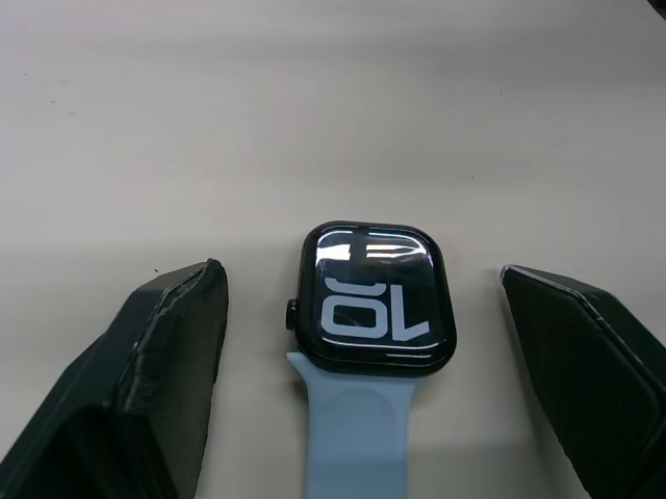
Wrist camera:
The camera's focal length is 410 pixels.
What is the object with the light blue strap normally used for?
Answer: It is worn on the wrist to tell the time and show other information.
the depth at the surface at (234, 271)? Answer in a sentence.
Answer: The camera sees the surface at (234, 271) at a depth of 10.5 centimeters.
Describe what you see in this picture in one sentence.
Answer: A black-cased smartwatch with a light blue band lies on a plain pale surface, with your two dark gripper fingers on either side of it.
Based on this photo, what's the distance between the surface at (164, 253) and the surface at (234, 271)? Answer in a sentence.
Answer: Taking depth into account, the surface at (164, 253) and the surface at (234, 271) are 2.0 centimeters apart.
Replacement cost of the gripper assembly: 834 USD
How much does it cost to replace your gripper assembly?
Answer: 834 USD
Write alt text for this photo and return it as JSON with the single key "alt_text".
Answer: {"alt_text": "A smartwatch with a light blue band lying on a pale surface between two dark gripper fingers"}
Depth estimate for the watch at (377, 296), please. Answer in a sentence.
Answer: Seen from the camera, the watch at (377, 296) lies at a depth of 9.4 centimeters.
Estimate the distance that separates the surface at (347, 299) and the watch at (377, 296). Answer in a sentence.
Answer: The straight-line distance between the surface at (347, 299) and the watch at (377, 296) is 0.7 centimeters.
